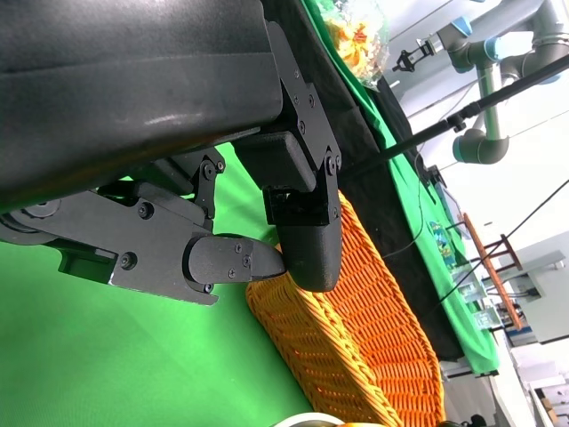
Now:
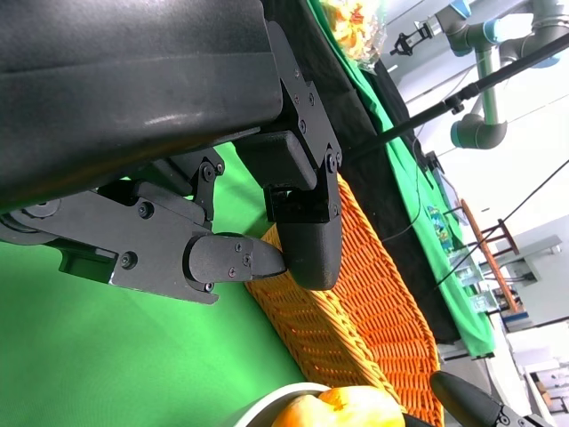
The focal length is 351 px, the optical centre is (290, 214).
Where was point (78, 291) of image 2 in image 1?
[86, 317]
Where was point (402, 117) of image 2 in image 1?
[404, 133]
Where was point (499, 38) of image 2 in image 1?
[500, 56]
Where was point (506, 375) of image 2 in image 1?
[510, 395]
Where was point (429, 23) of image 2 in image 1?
[431, 41]
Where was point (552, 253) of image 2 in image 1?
[556, 269]
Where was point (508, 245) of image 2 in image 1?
[512, 261]
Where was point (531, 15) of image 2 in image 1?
[531, 33]
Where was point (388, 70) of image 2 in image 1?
[391, 86]
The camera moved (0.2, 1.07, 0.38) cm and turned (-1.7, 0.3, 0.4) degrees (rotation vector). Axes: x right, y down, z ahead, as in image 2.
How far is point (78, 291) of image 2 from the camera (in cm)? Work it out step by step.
Same point in image 1: (86, 317)
Lens distortion: small
With the camera's turn undone = (86, 317) rotated by (1.7, -0.3, -0.4) degrees = (86, 307)
Shift in y = 307 − 291 = 16 px
Pixels from centre = 307 − 214 = 93 px
Depth = (focal length × move down − pixels from centre × move ahead) ÷ shift = (351 × 1.07 − 93 × 0.38) ÷ 16 = (375.57 − 35.34) ÷ 16 = 340.23 ÷ 16 = 21.3 cm
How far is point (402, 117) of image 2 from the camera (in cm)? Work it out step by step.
Same point in image 1: (404, 133)
Lens distortion: small
With the camera's turn undone = (404, 133) rotated by (1.7, -0.3, -0.4) degrees = (402, 121)
Shift in y = 121 − 117 = 4 px, too small to triangulate
Depth by eye ≈ 109.0 cm
